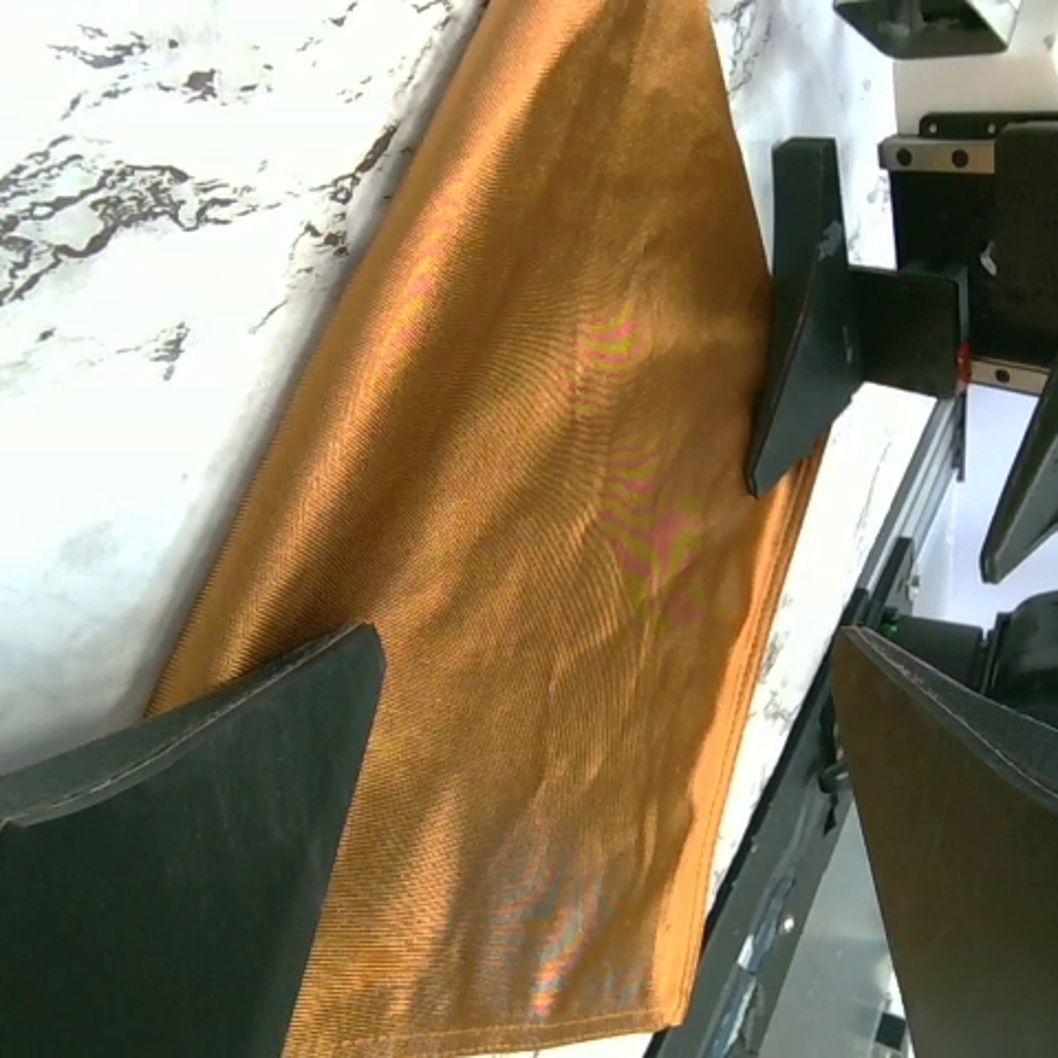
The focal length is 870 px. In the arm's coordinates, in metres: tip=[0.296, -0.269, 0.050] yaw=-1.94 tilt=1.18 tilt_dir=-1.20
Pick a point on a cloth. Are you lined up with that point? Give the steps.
Cloth: pixel (499, 479)
Going straight down, the gripper lands at: (429, 619)
Gap right in the image ≈ 0.023 m
Gap up in the image ≈ 0.025 m
Image right, in the arm's axes = (cos(yaw), sin(yaw)) = (cos(-1.94), sin(-1.94)) = (-0.361, -0.933)
Image up, in the arm's axes = (-sin(yaw), cos(yaw)) = (0.933, -0.361)
Move = gap right · image right + gap up · image up = 0.023 · (-0.361, -0.933) + 0.025 · (0.933, -0.361) = (0.015, -0.030) m
New position = tip + move = (0.296, -0.269) + (0.015, -0.030) = (0.311, -0.299) m
Distance to move = √(0.015² + (-0.030)²) = 0.034 m
Lined up (within 0.02 m)? 0.034 ≥ 0.02, so no
